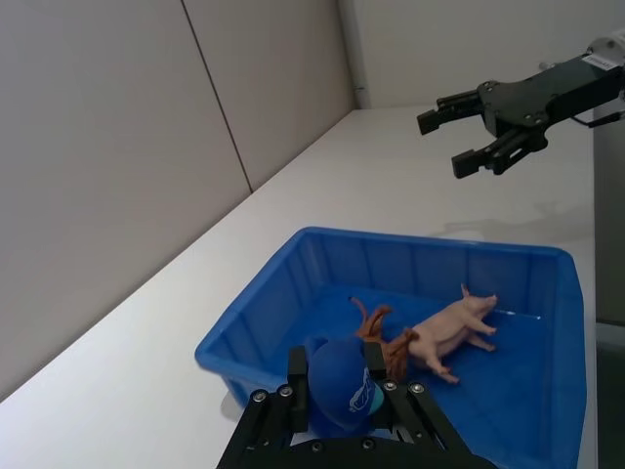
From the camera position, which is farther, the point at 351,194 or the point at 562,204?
the point at 351,194

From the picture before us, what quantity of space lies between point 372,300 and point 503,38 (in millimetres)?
628

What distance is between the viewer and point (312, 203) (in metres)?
0.59

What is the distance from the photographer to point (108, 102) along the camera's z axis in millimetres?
459

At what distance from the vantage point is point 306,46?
0.78 meters

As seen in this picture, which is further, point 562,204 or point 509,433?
point 562,204

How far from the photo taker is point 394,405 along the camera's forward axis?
0.15 metres

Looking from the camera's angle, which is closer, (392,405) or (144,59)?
(392,405)

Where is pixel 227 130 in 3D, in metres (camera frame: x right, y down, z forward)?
(-0.142, -0.161, 0.628)

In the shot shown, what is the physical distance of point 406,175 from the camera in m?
0.60

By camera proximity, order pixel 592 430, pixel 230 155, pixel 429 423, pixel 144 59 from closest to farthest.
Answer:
pixel 429 423, pixel 592 430, pixel 144 59, pixel 230 155

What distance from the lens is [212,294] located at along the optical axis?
45.8 centimetres

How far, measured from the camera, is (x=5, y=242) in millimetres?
380

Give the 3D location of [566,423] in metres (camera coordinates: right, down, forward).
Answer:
(0.123, 0.095, 0.186)

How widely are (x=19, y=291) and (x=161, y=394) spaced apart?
7.55 inches

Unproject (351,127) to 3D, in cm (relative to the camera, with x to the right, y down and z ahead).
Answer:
(8.1, -22.2, 84.2)

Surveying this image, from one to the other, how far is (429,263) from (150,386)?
0.28 meters

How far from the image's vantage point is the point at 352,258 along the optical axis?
0.38 metres

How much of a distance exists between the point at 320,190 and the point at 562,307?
0.43 m

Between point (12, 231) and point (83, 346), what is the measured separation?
0.14 metres

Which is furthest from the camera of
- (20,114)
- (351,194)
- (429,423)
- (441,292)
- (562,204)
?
(351,194)

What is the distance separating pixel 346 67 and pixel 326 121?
15.8 centimetres

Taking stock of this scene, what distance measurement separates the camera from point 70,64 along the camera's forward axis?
0.42m
